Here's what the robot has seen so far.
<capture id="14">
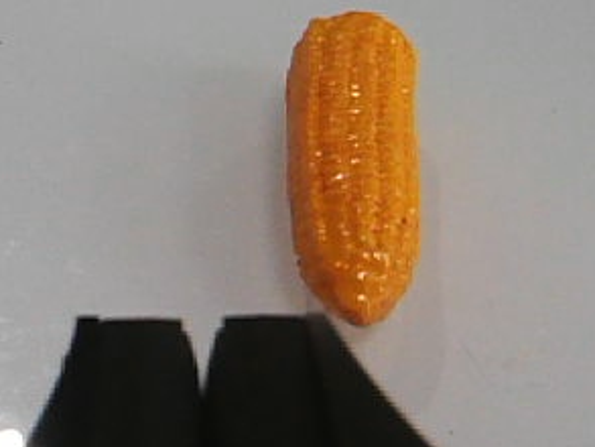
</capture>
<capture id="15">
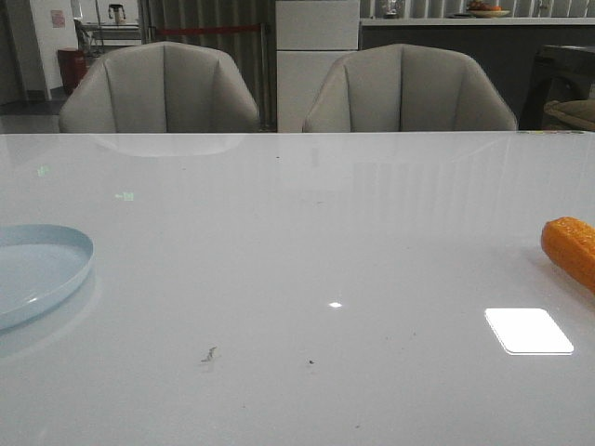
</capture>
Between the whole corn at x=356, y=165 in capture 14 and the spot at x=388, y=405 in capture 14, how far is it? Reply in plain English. Around 21.8 cm.
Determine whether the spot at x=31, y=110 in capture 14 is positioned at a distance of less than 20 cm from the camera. No.
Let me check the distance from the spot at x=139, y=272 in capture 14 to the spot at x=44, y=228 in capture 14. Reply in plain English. Somewhere around 3.9 cm.
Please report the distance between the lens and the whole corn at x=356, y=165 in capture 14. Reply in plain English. It's roughly 31.4 cm from the lens.
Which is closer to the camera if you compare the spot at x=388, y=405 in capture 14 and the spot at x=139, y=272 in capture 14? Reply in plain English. Closer: the spot at x=388, y=405 in capture 14
